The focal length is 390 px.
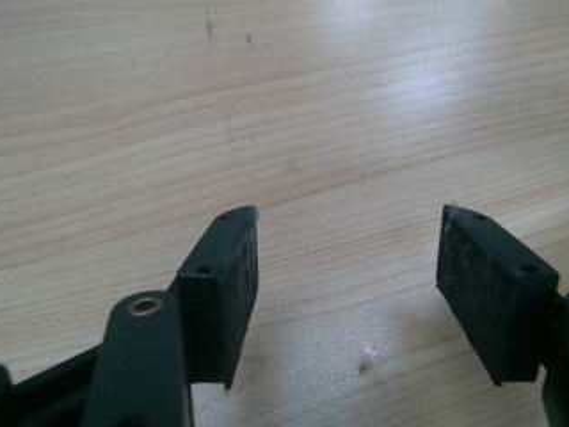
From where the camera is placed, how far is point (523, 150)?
15.6 centimetres

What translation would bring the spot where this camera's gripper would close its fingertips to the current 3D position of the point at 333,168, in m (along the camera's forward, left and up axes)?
(0.045, -0.003, 0.026)

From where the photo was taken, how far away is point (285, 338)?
11.8cm

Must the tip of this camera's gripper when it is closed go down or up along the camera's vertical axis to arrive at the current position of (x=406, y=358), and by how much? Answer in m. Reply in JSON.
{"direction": "down", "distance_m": 0.035}

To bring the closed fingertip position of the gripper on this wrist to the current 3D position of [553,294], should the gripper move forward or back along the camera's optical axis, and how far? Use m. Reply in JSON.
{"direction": "back", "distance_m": 0.047}

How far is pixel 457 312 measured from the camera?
0.315 ft

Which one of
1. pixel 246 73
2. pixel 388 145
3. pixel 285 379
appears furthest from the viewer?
pixel 246 73

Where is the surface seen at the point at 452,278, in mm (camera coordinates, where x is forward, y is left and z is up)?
(91, -41, -16)

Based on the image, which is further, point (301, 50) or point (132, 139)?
point (301, 50)

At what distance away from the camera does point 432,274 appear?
0.414 ft

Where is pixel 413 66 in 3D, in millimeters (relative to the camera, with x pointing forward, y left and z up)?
(195, -67, 76)

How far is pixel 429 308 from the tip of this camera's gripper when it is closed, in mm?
37

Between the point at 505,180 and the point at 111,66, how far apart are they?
200mm

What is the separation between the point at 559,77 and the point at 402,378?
174mm

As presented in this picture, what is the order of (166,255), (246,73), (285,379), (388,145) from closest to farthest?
1. (285,379)
2. (166,255)
3. (388,145)
4. (246,73)

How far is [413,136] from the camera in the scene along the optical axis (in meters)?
0.17

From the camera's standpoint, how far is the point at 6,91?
0.655 ft

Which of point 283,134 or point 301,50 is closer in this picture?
point 283,134

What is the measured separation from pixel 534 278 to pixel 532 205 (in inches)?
3.60

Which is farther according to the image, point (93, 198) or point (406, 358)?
point (93, 198)

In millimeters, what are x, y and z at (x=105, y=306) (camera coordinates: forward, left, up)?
(128, 57, -30)

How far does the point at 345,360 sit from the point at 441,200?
7.1cm

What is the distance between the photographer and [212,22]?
0.754ft

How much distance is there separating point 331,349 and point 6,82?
20.8cm

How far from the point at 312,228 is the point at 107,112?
0.12 meters

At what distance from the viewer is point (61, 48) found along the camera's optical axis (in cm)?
22.1

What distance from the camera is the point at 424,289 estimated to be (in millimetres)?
123
